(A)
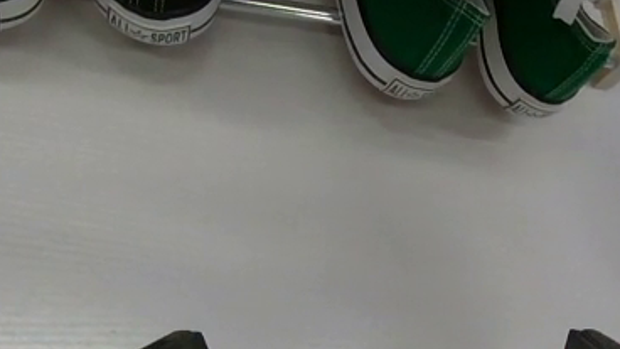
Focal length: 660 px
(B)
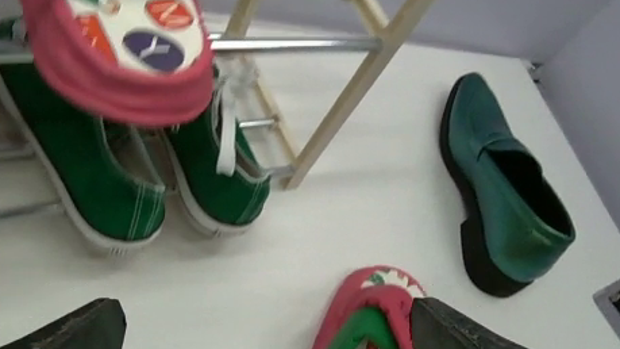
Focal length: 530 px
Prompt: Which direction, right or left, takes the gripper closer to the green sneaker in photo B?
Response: left

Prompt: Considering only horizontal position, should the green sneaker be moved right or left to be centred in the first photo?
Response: left

